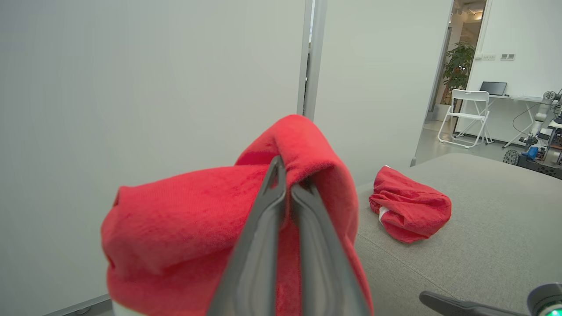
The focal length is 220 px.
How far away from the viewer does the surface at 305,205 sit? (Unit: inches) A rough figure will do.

Around 3 in.

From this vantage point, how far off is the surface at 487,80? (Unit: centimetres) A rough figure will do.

Approximately 296 cm.

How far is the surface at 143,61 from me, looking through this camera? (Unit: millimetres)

The depth is 450 mm.

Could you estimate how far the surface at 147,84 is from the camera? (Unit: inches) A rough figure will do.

18 in from the camera.

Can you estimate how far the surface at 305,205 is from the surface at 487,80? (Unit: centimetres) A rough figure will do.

It comes to 426 cm.

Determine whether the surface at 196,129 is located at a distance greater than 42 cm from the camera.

yes

